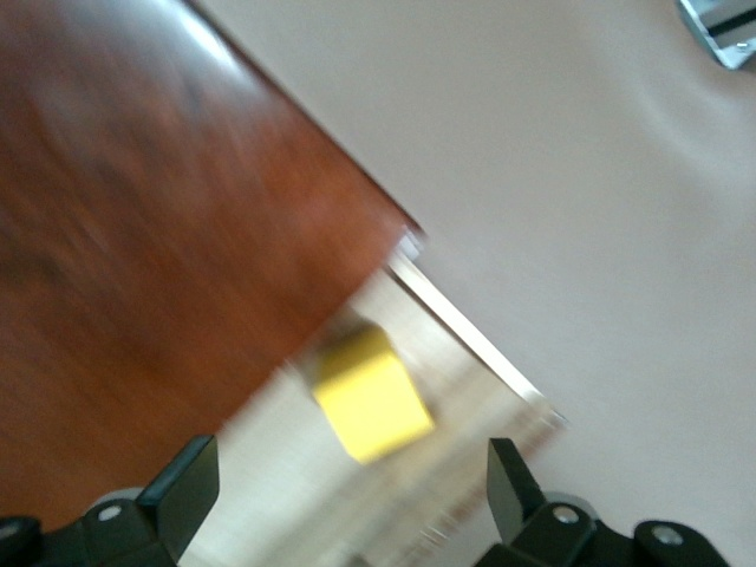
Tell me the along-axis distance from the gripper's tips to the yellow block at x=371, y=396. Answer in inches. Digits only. 3.4
